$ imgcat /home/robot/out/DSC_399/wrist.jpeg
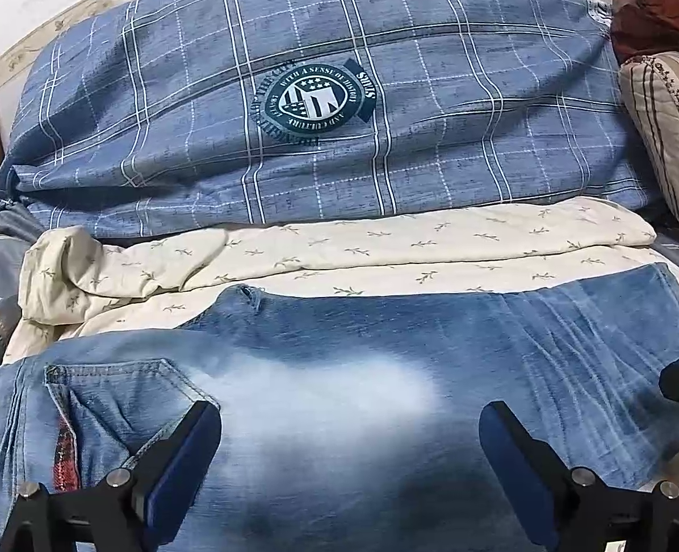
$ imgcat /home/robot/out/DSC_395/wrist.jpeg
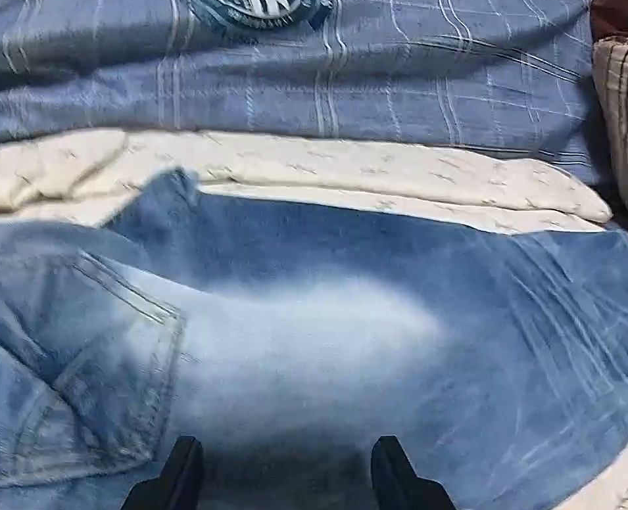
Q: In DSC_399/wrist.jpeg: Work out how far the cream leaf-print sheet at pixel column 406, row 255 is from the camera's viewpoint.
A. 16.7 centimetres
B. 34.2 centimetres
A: B. 34.2 centimetres
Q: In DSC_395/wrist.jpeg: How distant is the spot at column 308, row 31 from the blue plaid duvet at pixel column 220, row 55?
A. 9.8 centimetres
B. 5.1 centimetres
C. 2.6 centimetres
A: A. 9.8 centimetres
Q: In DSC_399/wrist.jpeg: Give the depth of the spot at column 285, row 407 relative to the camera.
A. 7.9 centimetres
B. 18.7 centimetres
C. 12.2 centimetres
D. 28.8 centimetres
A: B. 18.7 centimetres
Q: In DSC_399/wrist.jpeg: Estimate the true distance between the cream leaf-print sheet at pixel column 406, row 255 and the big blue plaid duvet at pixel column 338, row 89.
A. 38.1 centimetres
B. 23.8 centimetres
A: B. 23.8 centimetres
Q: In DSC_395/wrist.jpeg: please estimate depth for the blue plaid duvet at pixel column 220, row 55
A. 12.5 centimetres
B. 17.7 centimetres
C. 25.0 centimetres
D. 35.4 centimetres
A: D. 35.4 centimetres
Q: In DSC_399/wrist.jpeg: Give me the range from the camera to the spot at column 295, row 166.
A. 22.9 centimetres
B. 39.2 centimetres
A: B. 39.2 centimetres
